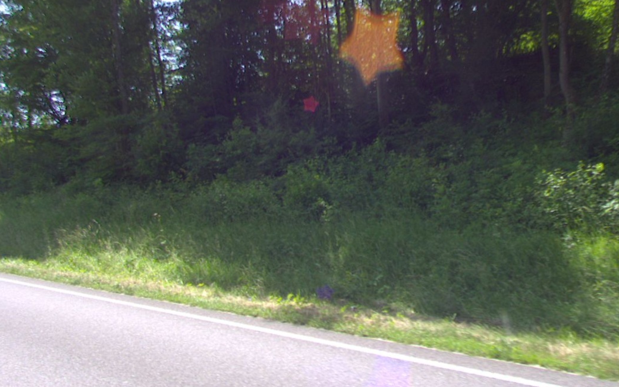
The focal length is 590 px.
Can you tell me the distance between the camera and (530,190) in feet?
36.0

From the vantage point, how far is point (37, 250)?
18135 mm

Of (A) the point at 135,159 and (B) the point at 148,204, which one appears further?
(A) the point at 135,159

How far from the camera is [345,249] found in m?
12.2

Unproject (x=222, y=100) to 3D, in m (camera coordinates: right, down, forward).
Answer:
(-4.90, -5.11, 33.43)

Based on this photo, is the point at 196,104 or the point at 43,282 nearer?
the point at 43,282

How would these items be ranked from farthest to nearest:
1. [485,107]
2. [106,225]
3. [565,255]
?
1. [485,107]
2. [106,225]
3. [565,255]

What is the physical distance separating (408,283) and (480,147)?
29.8 ft

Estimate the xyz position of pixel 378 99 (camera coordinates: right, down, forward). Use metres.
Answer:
(2.55, -3.38, 21.94)

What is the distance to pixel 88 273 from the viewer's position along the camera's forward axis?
40.6 ft

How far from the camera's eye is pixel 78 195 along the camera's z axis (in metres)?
26.1

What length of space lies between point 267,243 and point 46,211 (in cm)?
1242

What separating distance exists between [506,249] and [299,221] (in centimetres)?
530

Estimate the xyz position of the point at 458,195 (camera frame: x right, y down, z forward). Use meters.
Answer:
(3.52, 0.04, 14.06)

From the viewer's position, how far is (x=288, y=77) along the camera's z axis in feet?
91.8

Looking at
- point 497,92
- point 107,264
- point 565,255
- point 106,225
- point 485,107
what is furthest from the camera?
point 497,92

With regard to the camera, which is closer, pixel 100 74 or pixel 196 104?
pixel 100 74

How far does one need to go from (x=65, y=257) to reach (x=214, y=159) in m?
8.88

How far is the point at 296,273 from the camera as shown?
11.7 m

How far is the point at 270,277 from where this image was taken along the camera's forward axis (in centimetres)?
1185

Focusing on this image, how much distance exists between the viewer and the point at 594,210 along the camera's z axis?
10397 millimetres

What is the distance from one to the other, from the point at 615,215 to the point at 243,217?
30.6 ft

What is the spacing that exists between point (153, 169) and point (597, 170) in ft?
56.1
